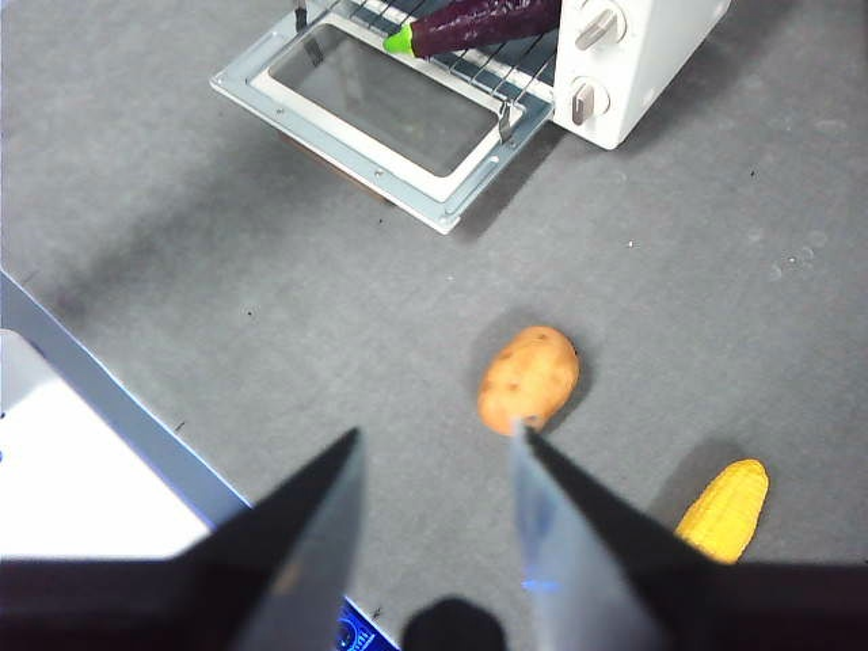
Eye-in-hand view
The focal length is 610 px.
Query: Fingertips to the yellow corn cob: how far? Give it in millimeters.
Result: 344
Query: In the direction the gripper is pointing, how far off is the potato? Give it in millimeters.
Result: 277
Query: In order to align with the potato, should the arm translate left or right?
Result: right
